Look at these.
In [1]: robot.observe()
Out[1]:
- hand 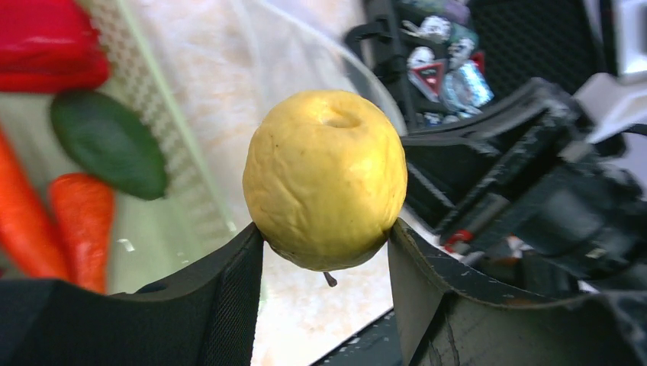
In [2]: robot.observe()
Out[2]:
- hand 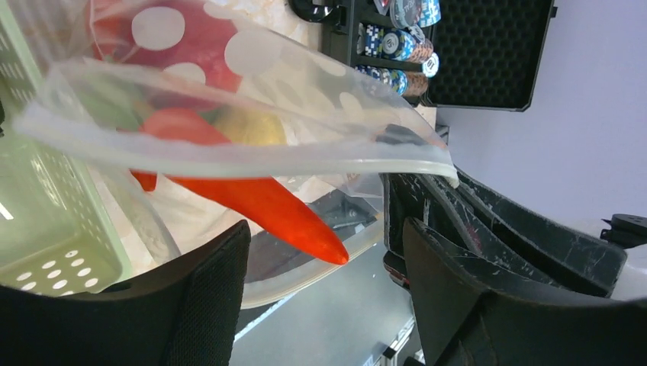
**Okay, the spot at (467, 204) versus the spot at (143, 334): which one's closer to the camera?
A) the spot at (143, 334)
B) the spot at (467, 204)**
A

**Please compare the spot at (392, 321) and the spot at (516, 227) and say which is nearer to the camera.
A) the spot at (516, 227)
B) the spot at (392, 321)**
A

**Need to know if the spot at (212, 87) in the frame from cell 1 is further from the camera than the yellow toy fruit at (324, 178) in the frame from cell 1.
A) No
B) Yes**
B

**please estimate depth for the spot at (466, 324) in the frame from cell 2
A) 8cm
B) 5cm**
A

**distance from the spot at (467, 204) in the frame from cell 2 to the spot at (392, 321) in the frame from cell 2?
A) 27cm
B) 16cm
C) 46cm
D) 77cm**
D

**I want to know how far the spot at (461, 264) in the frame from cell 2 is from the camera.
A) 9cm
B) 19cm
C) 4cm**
A

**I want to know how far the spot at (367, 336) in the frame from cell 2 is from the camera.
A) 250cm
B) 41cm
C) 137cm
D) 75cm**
D

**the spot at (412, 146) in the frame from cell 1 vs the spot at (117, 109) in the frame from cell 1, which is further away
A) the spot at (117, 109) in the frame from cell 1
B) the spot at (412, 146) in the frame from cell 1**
A

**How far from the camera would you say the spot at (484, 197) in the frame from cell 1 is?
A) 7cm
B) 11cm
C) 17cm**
C

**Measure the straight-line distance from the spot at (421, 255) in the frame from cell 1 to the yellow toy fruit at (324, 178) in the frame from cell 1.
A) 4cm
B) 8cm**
A

